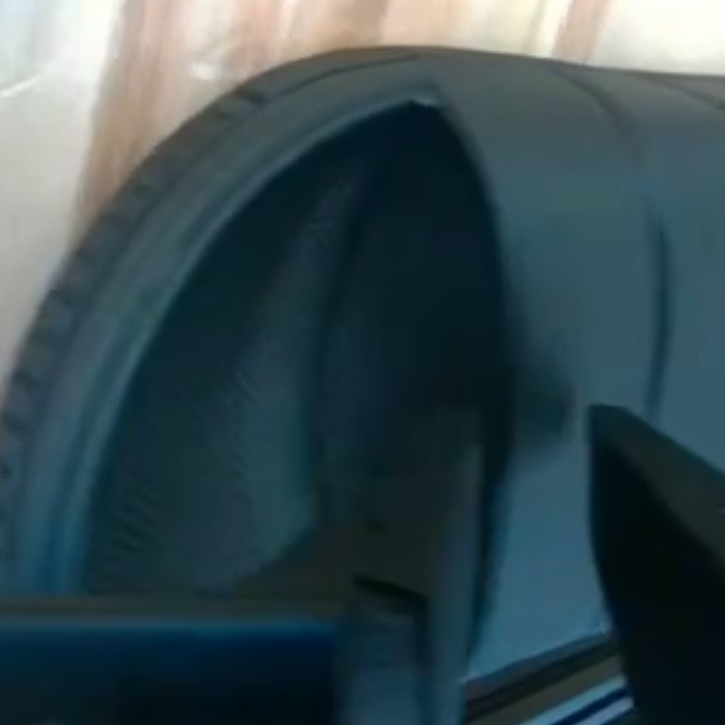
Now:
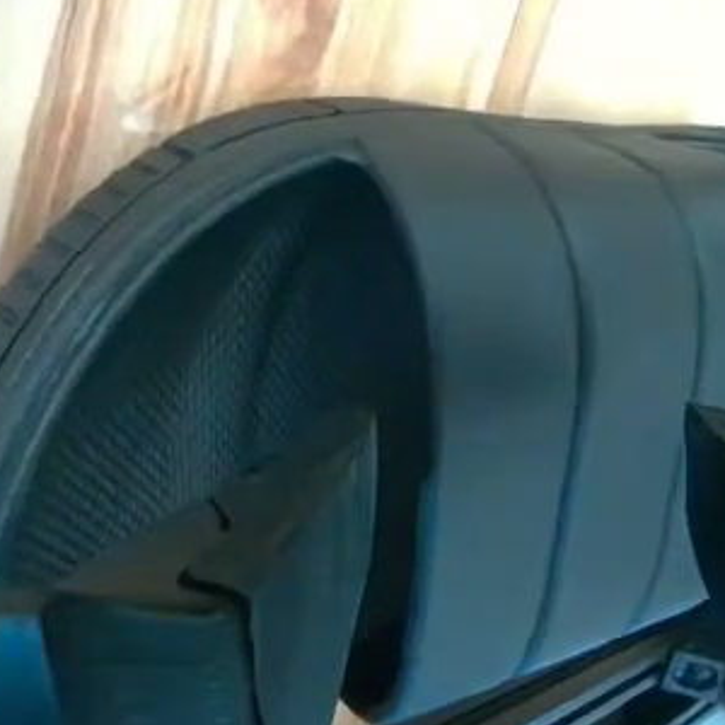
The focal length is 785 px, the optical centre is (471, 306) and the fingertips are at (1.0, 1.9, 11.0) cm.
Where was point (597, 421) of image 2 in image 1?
[669, 398]
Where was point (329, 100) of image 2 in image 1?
[398, 47]
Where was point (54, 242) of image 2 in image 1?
[137, 185]
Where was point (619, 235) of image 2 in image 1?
[698, 177]
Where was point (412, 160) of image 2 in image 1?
[489, 102]
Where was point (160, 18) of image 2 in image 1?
out of view
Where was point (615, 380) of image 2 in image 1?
[687, 356]
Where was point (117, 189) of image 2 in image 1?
[193, 135]
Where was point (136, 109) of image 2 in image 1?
[207, 58]
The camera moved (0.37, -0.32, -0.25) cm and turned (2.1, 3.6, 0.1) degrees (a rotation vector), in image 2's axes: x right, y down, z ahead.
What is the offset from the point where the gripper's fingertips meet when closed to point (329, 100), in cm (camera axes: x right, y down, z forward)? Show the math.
Same point in image 1: (398, 47)
Lens distortion: small
With the camera's turn undone = (398, 47) rotated by (-2.1, -3.6, -0.1) degrees = (349, 77)
Disparity in y = 77 − 100 = -23 px
Pixels from centre = 77 − 306 = -229 px
Depth = (focal length × move down − pixels from centre × move ahead) / disparity = (785 × (-0.32) − (-229) × (-0.25)) / (-23) = (-251.2 − 57.25) / (-23) = -308.45 / (-23) = 13.4 cm
Right of the camera = (x − centre x) × depth / focal length = (329 − 471) × 13.4 / 785 = -2.4 cm
Down from the camera = (y − centre y) × depth / focal length = (100 − 306) × 13.4 / 785 = -3.5 cm
Offset = (right, down, depth) − fingertips = (-2.4, -3.5, 13.4) − (1.0, 1.9, 11.0) = (-3.4, -5.4, 2.4) cm
Between the fingers? no
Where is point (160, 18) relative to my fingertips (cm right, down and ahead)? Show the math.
Same point in image 1: out of view, so can't triangulate
Estimated depth ≈ 11.4 cm
Right of the camera = (x − centre x) × depth / focal length = (160 − 471) × 11.4 / 785 = -4.5 cm
Down from the camera = (y − centre y) × depth / focal length = (18 − 306) × 11.4 / 785 = -4.2 cm
Offset = (right, down, depth) − fingertips = (-4.5, -4.2, 11.4) − (1.0, 1.9, 11.0) = (-5.5, -6.1, 0.4) cm
Between the fingers? no
